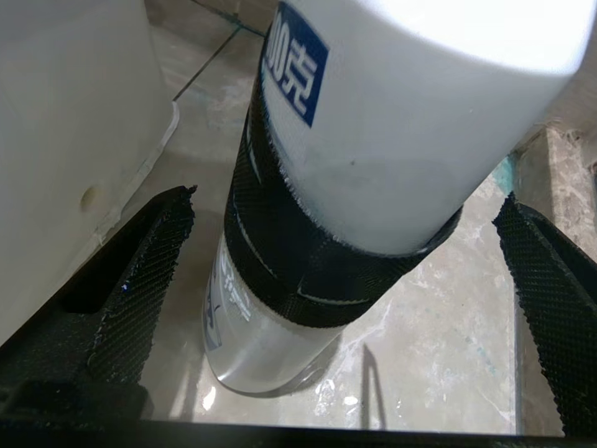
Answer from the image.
the surface at column 561, row 116 observed depth (centimeters) = 36.4
the surface at column 133, row 285 range from camera (centimeters) = 8.4
proximity winner the surface at column 359, row 390 vs the surface at column 520, row 259 = surface at column 520, row 259
